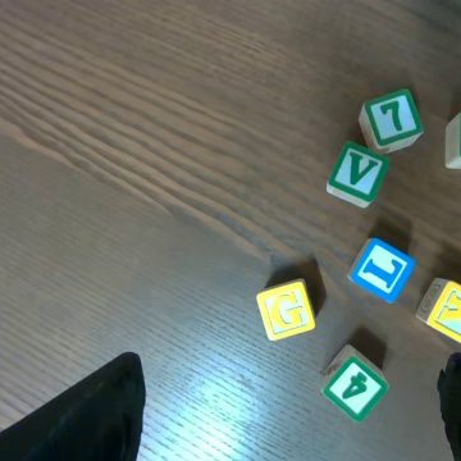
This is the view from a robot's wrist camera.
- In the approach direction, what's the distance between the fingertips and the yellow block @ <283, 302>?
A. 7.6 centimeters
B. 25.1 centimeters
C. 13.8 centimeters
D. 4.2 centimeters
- C
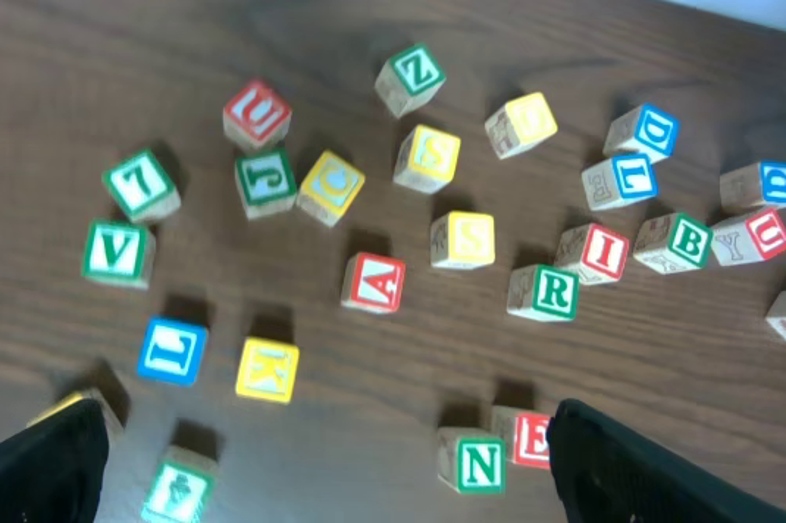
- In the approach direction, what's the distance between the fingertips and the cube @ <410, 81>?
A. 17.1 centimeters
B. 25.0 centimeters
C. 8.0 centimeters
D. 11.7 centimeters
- B
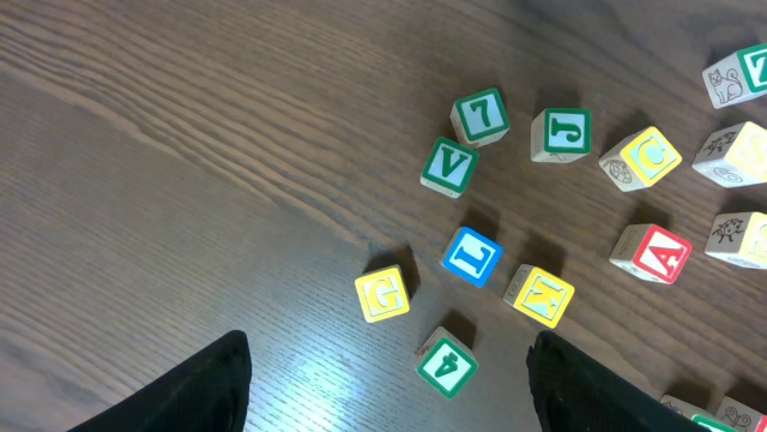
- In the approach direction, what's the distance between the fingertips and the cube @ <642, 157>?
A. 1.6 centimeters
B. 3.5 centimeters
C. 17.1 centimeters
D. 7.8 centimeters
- C
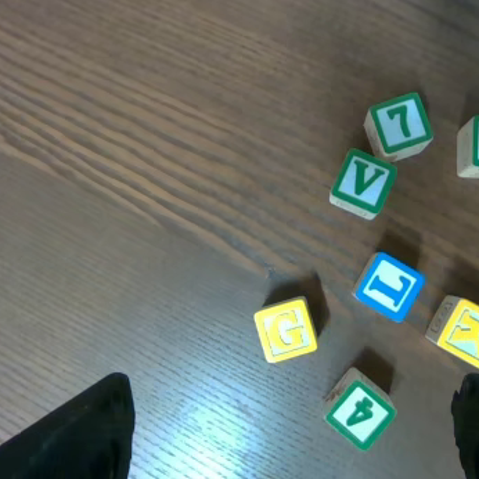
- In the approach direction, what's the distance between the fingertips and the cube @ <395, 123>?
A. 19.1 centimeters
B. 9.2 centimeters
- A
